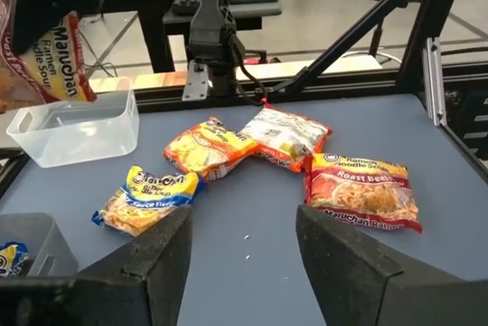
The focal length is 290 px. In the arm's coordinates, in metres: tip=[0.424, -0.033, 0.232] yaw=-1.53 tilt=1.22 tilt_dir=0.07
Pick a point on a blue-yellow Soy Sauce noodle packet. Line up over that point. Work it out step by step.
Blue-yellow Soy Sauce noodle packet: pixel (150, 195)
Going straight down, the gripper lands: below the image
Error right in the image: about -0.119 m
Error up in the image: about 0.202 m
Image right, in the arm's axes = (cos(yaw), sin(yaw)) = (cos(-1.53), sin(-1.53)) = (0.041, -0.999)
Image up, in the arm's axes = (-sin(yaw), cos(yaw)) = (0.999, 0.041)
Move = error right * image right + error up * image up = -0.119 * (0.041, -0.999) + 0.202 * (0.999, 0.041) = (0.197, 0.127) m
New position = tip + move = (0.424, -0.033) + (0.197, 0.127) = (0.621, 0.094) m
Length of the move = sqrt(0.197^2 + 0.127^2) = 0.234 m
Lined up before moving (within 0.02 m)? 0.234 >= 0.02, so no
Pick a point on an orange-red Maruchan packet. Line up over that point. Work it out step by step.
Orange-red Maruchan packet: pixel (357, 188)
Going straight down, the gripper lands: below the image
Error right in the image: about 0.143 m
Error up in the image: about 0.184 m
Image right, in the arm's axes = (cos(yaw), sin(yaw)) = (cos(-1.53), sin(-1.53)) = (0.041, -0.999)
Image up, in the arm's axes = (-sin(yaw), cos(yaw)) = (0.999, 0.041)
Move = error right * image right + error up * image up = 0.143 * (0.041, -0.999) + 0.184 * (0.999, 0.041) = (0.190, -0.135) m
New position = tip + move = (0.424, -0.033) + (0.190, -0.135) = (0.614, -0.168) m
Length of the move = sqrt(0.190^2 + (-0.135)^2) = 0.233 m
Lined up before moving (within 0.02 m)? 0.233 >= 0.02, so no
